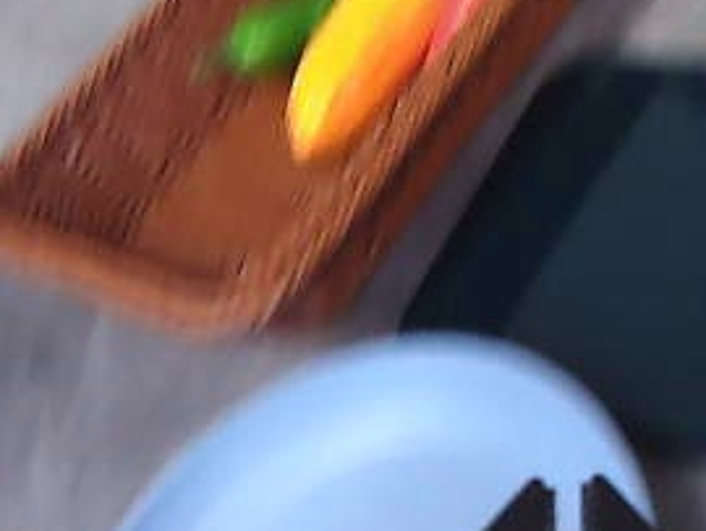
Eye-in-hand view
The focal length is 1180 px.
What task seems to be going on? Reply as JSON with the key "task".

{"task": "moving items between a basket and a plate or bowl"}

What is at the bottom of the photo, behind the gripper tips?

It is a round, light blue plate or bowl.

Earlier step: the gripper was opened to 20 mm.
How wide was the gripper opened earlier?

The gripper was opened to 20 mm.

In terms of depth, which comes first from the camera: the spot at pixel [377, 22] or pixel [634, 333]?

pixel [634, 333]

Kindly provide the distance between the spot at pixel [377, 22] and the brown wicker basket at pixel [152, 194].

about 13.8 centimetres

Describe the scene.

A brown woven basket holding green, yellow-orange and pinkish items sits on a grey surface. A round, light blue dish is at the bottom, with two black gripper tips over it, and a dark, flat object lies on the right. The image is somewhat blurry.

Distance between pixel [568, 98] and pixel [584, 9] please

about 6.0 centimetres

